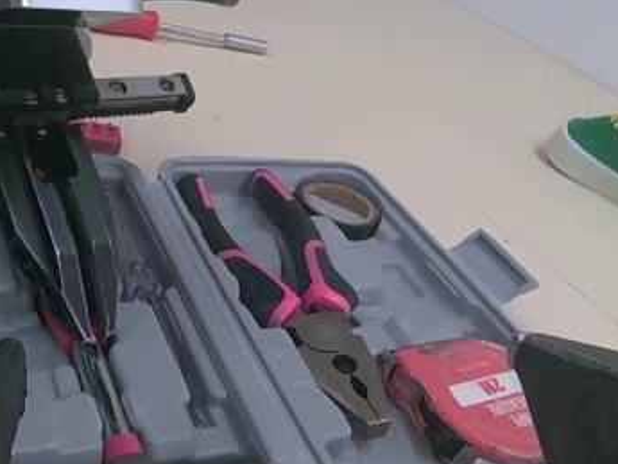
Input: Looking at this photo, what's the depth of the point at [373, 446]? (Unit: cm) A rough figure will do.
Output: About 23 centimeters.
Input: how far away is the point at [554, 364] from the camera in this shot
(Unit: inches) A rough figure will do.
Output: About 4 inches.
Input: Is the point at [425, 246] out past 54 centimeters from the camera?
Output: No.
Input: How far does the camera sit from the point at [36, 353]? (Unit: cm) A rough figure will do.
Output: About 21 centimeters.
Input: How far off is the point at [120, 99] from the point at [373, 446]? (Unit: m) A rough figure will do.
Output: About 0.15 meters.
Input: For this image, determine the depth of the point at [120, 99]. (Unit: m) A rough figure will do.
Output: About 0.24 meters.
